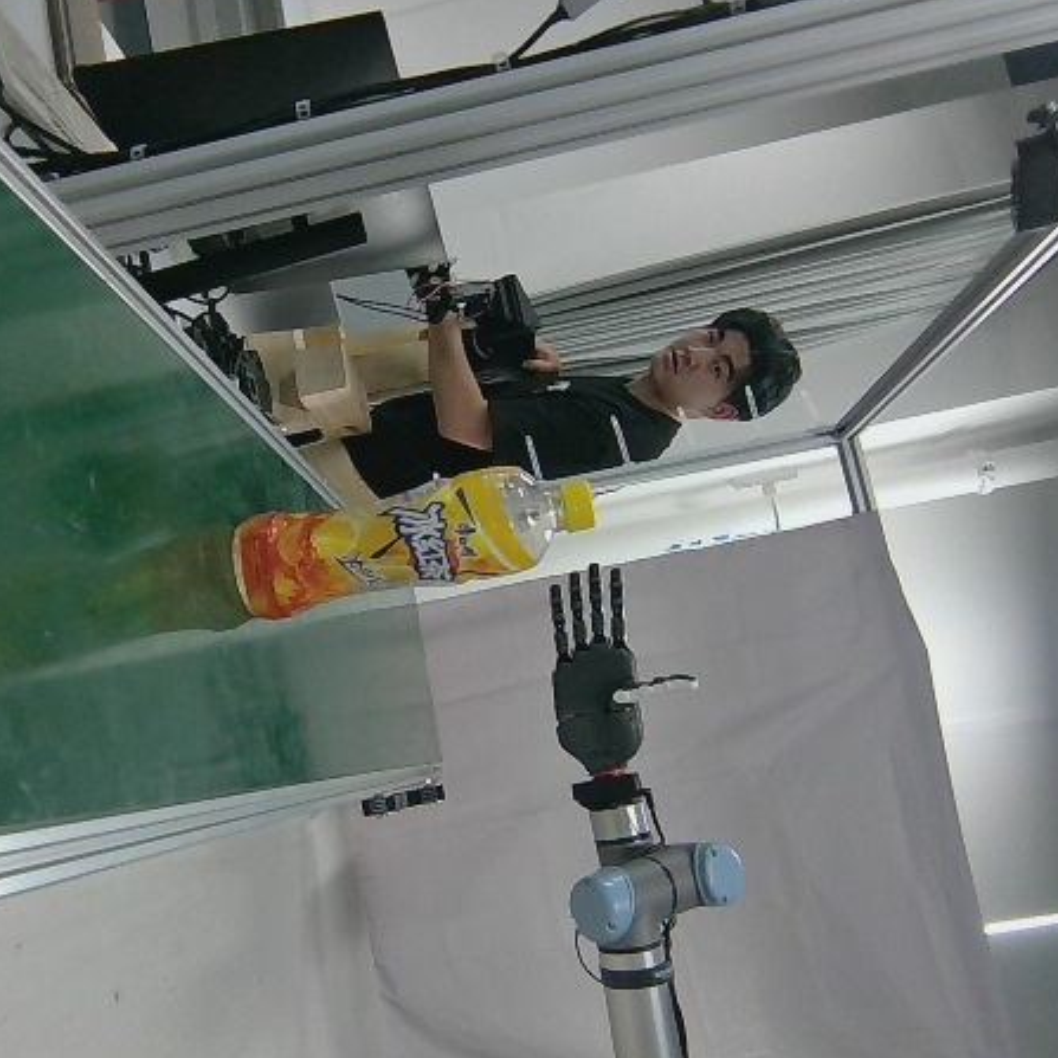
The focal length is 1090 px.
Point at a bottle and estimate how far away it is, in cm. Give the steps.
Position in the image: (476, 524)
Edge pixels: (406, 493), (424, 584)
Size in the image = sqrt((424 - 406)^2 + (584 - 493)^2) = 93 px
Physical size: about 5.9 cm
Distance from the camera = focal length * physical size / size in the image = 1090 * 5.9 / 93 = 69.2 cm
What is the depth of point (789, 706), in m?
1.723
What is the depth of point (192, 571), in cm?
57.1
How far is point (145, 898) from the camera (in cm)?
93.5
